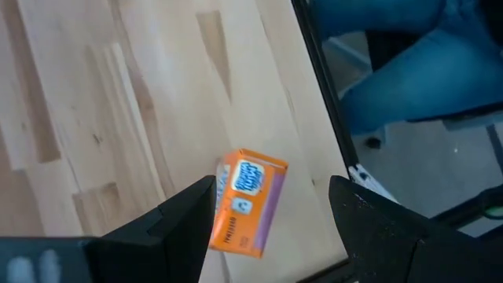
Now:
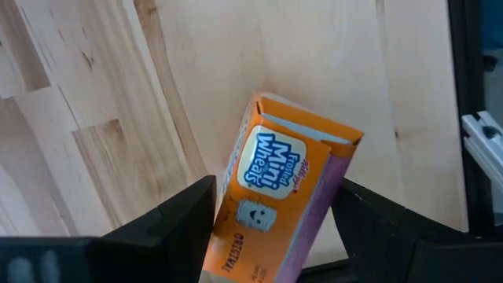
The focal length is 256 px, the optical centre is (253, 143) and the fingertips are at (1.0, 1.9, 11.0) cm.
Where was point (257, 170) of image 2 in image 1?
[241, 180]
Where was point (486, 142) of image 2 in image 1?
[363, 182]
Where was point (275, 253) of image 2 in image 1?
[252, 227]
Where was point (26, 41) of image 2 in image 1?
[47, 124]
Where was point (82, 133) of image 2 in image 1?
[81, 194]
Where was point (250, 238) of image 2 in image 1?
[239, 219]
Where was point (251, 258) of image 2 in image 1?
[239, 232]
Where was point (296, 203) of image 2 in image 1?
[261, 198]
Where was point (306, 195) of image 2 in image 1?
[265, 193]
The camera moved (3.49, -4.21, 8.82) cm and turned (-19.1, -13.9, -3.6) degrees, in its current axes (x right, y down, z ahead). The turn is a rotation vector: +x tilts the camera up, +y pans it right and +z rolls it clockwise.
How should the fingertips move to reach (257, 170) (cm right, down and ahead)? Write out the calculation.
Same point in image 1: (241, 180)
Lens distortion: small
Without the rotation = (241, 180) rotated by (19.1, 13.9, 3.6) degrees = (305, 94)
Parallax in y = 94 - 170 = -76 px
Pixels from centre = 94 - 143 = -49 px
Depth = (focal length * move down - pixels from centre * move ahead) / parallax = (256 * (-4.21) - (-49) * 8.82) / (-76) = (-1077.76 - (-432.18)) / (-76) = -645.58 / (-76) = 8.5 cm
Right of the camera = (x - centre x) * depth / focal length = (257 - 253) * 8.5 / 256 = 0.1 cm
Down from the camera = (y - centre y) * depth / focal length = (170 - 143) * 8.5 / 256 = 0.9 cm
From the fingertips = (right, down, depth) - fingertips = (0.1, 0.9, 8.5) - (1.0, 1.9, 11.0) = (-0.9, -1.0, -2.5) cm
Between the fingers? maybe
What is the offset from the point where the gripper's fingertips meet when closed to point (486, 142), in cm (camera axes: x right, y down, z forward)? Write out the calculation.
Same point in image 1: (363, 182)
Lens distortion: small
Without the rotation = (363, 182) rotated by (19.1, 13.9, 3.6) degrees = (447, 105)
Parallax in x = 447 - 486 = -39 px
Pixels from centre = 447 - 253 = 194 px
Depth = (focal length * move right - pixels from centre * move ahead) / parallax = (256 * 3.49 - 194 * 8.82) / (-39) = (893.44 - 1711.08) / (-39) = -817.64 / (-39) = 21.0 cm
Right of the camera ~ 19.4 cm
Down from the camera ~ -0.1 cm
From the fingertips = (right, down, depth) - fingertips = (19.4, -0.1, 21.0) - (1.0, 1.9, 11.0) = (18.4, -2.0, 10.0) cm
Between the fingers? no
